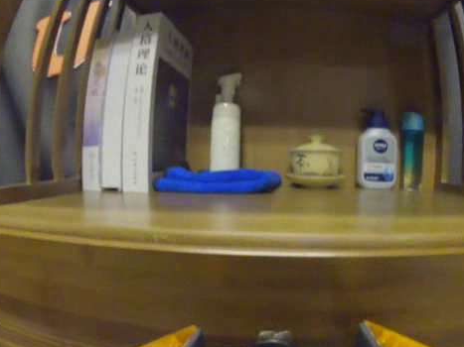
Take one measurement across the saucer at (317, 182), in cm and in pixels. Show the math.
True size ≈ 7.4 cm
Edges: (288, 180), (341, 181)
Size in the image = sqrt((341 - 288)^2 + (181 - 180)^2) = 53 px
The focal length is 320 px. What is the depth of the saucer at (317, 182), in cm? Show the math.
Distance from the camera = focal length * true size / size in the image = 320 * 7.4 / 53 = 44.7 cm
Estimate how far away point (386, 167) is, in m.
0.471
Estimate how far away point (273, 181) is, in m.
0.418
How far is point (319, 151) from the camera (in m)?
0.428
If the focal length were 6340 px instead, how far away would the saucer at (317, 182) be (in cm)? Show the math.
Distance from the camera = focal length * true size / size in the image = 6340 * 7.4 / 53 = 885.2 cm
